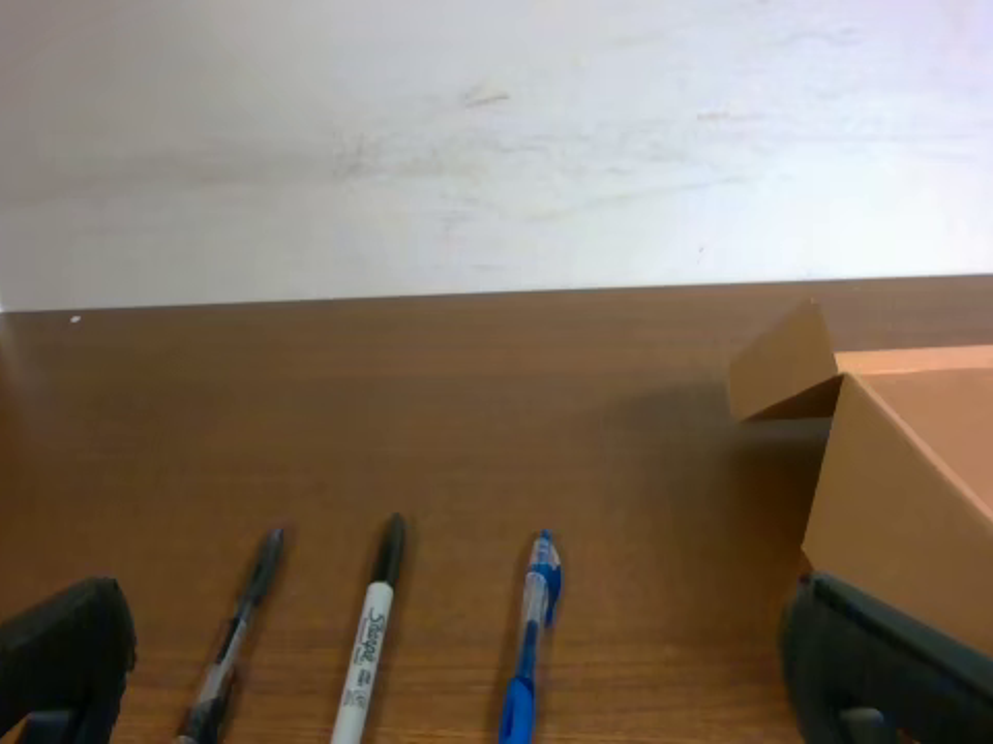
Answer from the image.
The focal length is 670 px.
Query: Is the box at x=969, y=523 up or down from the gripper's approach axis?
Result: Down.
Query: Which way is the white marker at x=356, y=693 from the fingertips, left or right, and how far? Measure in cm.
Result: 4.3cm left.
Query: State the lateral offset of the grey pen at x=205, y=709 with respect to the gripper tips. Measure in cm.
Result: 10.4cm left.
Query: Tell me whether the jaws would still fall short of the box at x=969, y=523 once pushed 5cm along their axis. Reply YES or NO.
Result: YES.
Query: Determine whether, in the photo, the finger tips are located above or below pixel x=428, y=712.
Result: Above.
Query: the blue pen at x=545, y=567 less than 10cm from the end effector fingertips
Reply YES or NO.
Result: NO.
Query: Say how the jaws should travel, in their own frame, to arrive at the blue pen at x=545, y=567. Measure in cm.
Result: 3.7cm right, 14.9cm down, 17.4cm forward.
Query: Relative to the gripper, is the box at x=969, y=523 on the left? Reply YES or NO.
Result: NO.
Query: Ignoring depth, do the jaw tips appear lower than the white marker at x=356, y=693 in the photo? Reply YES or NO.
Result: NO.
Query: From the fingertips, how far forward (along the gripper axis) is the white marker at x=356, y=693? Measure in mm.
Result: Roughly 111mm.
